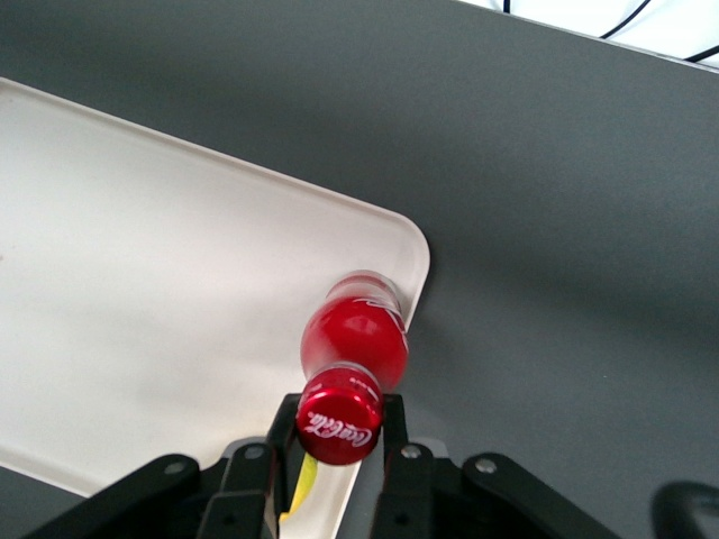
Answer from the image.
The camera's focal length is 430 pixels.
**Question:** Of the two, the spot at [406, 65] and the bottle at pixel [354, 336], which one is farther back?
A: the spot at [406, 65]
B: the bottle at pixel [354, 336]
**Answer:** A

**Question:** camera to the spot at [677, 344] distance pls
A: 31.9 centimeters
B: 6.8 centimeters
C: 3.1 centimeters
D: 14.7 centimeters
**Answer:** A

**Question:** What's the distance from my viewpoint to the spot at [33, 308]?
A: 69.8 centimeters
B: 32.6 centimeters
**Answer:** B

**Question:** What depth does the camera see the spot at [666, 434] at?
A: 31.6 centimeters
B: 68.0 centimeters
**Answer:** A

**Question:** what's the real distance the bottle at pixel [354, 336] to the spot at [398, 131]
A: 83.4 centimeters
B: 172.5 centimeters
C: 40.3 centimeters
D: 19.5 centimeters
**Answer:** D

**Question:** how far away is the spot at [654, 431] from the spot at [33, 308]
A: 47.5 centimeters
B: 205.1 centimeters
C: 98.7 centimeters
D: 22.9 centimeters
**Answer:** A

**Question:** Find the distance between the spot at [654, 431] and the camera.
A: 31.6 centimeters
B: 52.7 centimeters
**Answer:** A

